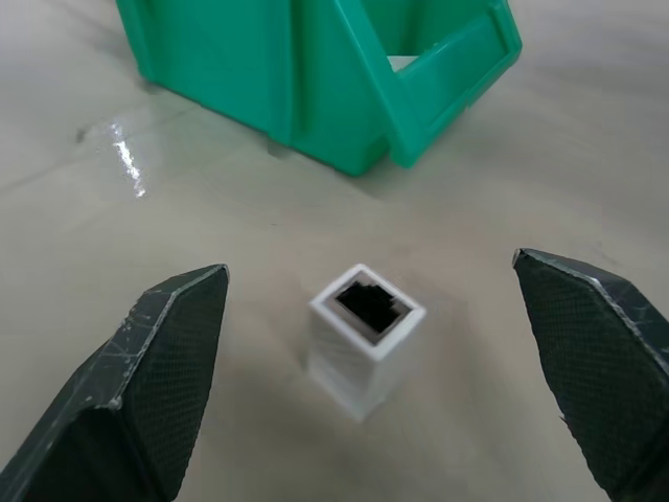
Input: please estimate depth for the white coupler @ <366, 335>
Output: 3.6 inches.
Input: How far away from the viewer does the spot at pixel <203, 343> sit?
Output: 3.3 inches.
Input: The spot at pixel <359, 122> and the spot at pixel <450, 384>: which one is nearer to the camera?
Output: The spot at pixel <450, 384>.
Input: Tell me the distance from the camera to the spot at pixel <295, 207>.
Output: 6.1 inches.
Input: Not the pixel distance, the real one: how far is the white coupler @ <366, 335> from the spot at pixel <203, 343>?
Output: 1.4 inches.
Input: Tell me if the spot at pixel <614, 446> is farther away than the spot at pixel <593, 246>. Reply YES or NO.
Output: NO.
